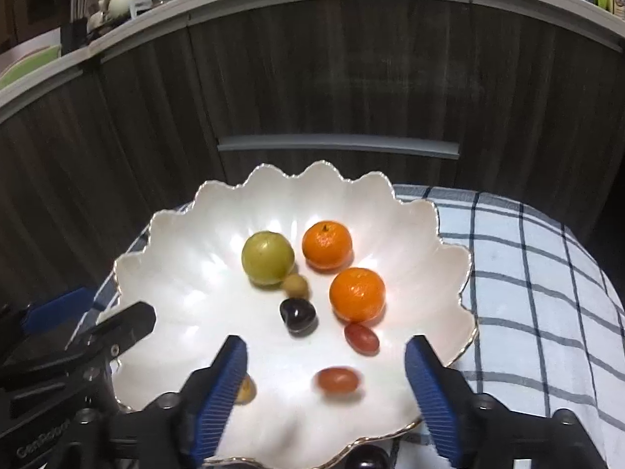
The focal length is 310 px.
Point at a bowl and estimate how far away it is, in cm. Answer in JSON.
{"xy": [187, 272], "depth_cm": 27.8}
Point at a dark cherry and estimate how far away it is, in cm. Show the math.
Position in the image: (297, 313)
Edges: (289, 298), (307, 329)
Size in pixels = √((307 - 289)² + (329 - 298)²) = 36 px
True size ≈ 2.8 cm
Distance = focal length · true size / size in pixels = 310 · 2.8 / 36 = 24.1 cm
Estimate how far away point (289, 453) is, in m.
0.146
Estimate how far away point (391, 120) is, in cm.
58.6
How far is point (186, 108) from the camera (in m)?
0.658
